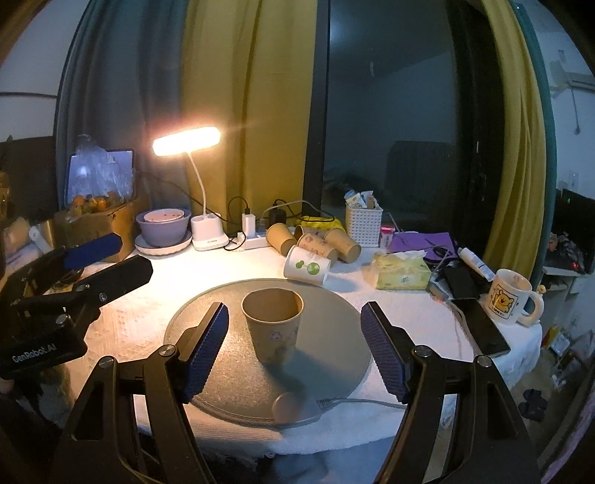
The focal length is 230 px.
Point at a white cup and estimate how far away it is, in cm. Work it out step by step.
Position in the image: (304, 266)
Opposite edges: (286, 259), (326, 275)
Size in pixels = √((326 − 286)² + (275 − 259)²) = 43 px
True size ≈ 8.6 cm
Distance from the camera = focal length × true size / size in pixels = 230 × 8.6 / 43 = 46.0 cm
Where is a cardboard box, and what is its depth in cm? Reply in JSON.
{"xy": [121, 222], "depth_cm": 45.8}
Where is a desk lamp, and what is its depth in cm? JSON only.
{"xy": [209, 236], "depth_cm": 62.4}
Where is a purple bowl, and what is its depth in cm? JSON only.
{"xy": [160, 234], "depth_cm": 52.0}
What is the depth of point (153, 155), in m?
0.571
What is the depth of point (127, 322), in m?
0.293
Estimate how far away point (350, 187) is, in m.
0.784
